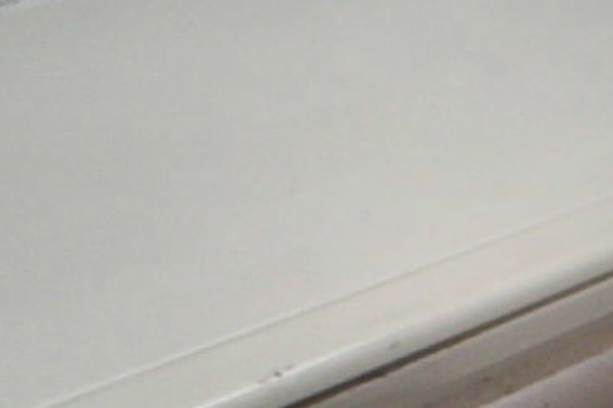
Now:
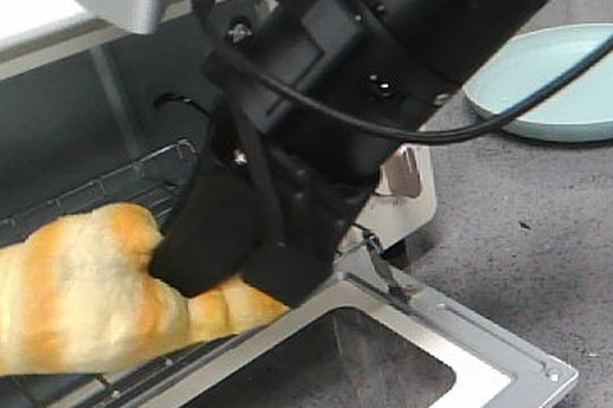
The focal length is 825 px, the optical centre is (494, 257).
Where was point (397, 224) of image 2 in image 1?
out of view
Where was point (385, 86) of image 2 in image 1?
out of view
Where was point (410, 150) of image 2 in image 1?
out of view
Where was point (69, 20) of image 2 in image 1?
out of view
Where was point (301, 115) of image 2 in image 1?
out of view
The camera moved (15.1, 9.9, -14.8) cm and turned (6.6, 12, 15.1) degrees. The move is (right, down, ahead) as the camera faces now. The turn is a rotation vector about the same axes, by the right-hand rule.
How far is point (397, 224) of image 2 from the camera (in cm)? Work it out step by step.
Match in image 1: out of view, so can't triangulate
Depth ≈ 46.2 cm
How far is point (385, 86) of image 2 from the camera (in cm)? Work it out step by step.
Match in image 1: out of view, so can't triangulate
Depth ≈ 26.5 cm
